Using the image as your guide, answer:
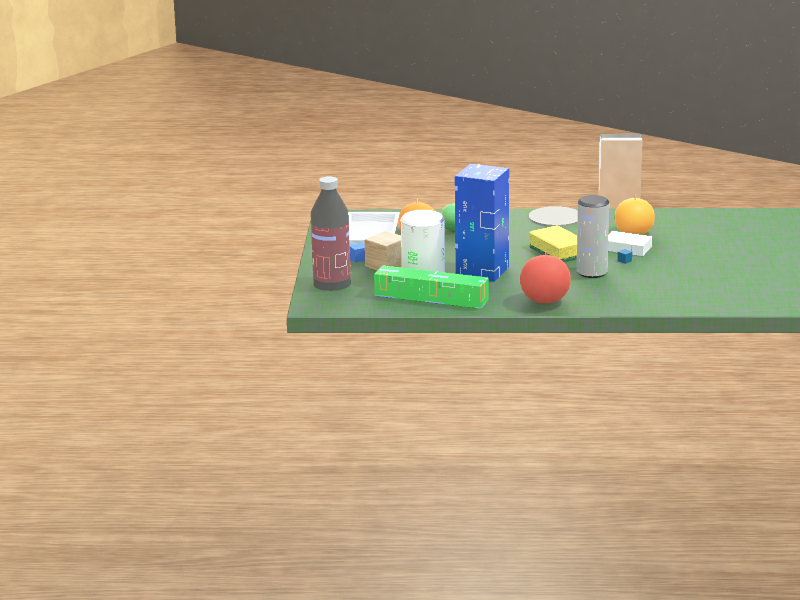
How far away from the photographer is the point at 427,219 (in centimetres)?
320.6

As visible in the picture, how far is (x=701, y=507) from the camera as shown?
384.2 centimetres

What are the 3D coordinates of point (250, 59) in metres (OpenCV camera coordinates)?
(-0.552, -0.888, 7.030)

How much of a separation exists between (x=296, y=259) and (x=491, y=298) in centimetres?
203.2

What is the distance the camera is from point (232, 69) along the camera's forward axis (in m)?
6.909

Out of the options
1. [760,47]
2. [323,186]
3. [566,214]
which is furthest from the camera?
[760,47]

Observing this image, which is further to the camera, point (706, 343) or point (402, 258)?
point (706, 343)

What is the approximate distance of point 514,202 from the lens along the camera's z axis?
5539 millimetres

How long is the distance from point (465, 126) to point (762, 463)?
8.053ft

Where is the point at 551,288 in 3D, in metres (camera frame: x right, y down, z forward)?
(0.247, -0.019, 3.102)

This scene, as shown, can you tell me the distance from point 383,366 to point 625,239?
1.256 metres

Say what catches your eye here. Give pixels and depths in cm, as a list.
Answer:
- box (482, 221): 320.1 cm
- can (423, 240): 319.7 cm

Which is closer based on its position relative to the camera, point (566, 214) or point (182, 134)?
point (566, 214)

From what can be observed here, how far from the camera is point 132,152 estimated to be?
603.7 centimetres

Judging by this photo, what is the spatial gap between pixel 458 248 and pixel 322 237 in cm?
23.7

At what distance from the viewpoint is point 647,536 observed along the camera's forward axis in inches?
147.18

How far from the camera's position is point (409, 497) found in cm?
390.4

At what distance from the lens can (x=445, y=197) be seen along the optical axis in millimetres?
5590
